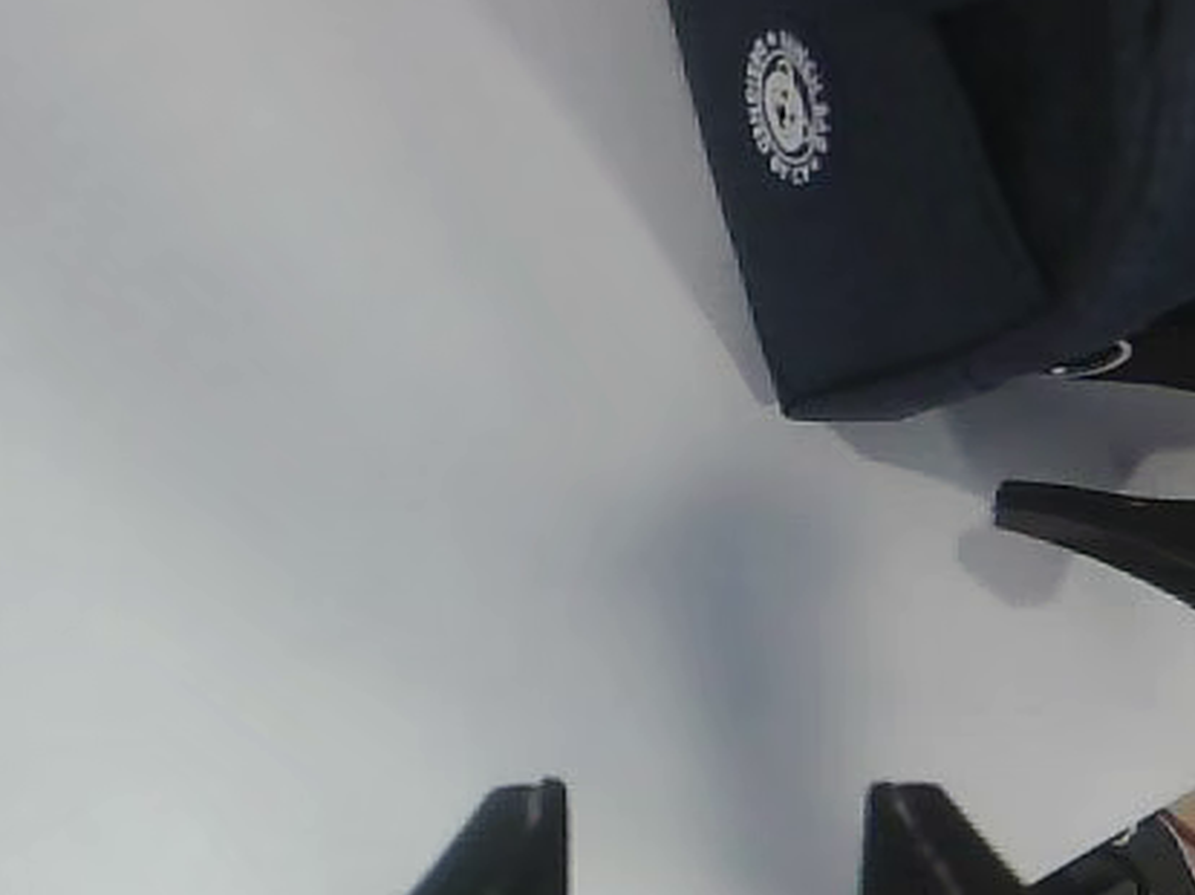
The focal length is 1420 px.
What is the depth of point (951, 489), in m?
0.391
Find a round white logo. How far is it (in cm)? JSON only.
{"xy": [786, 105], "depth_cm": 32.6}
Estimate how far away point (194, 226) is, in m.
0.355
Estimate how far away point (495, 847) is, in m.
0.102
